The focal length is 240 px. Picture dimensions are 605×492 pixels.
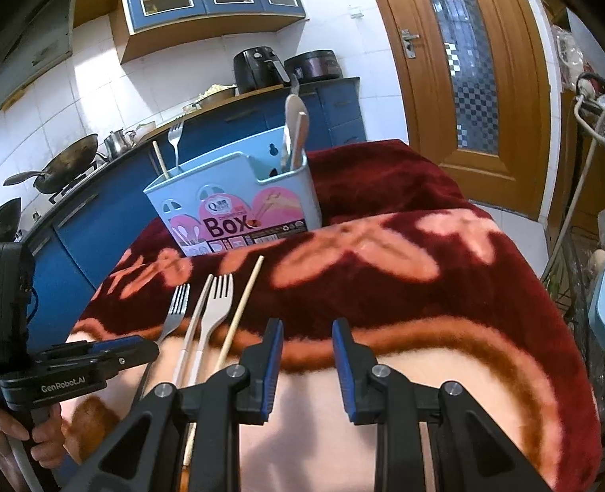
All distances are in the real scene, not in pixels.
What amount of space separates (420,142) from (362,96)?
0.457 m

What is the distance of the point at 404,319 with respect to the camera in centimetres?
14.1

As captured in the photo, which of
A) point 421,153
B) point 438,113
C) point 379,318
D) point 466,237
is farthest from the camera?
point 421,153

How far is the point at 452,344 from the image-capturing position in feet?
0.377

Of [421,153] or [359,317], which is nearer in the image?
[359,317]

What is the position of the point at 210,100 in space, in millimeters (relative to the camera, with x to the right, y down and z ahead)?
(-407, -658, 895)

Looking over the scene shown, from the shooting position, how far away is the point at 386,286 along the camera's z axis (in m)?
0.168

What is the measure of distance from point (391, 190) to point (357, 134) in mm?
1254

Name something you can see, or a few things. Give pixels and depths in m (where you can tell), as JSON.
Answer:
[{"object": "beige chopstick", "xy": [194, 322], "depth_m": 0.183}, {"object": "wooden door", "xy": [464, 67]}, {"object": "beige plastic fork", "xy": [216, 306], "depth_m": 0.194}, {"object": "metal fork", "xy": [174, 314], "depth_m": 0.206}, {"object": "wooden chopstick", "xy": [242, 306], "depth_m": 0.187}, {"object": "dark red blanket", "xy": [385, 290], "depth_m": 0.165}]

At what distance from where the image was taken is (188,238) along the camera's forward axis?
27.6 centimetres

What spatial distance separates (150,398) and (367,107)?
1619mm

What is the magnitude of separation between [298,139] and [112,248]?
0.692 m

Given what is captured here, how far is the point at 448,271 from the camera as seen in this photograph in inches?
6.28

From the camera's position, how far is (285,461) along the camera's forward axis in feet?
0.289

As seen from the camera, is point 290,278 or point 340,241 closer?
point 290,278

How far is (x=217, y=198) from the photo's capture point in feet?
0.775

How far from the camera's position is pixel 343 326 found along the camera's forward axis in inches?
4.41

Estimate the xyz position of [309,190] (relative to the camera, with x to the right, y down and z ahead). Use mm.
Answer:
(7, -57, 246)
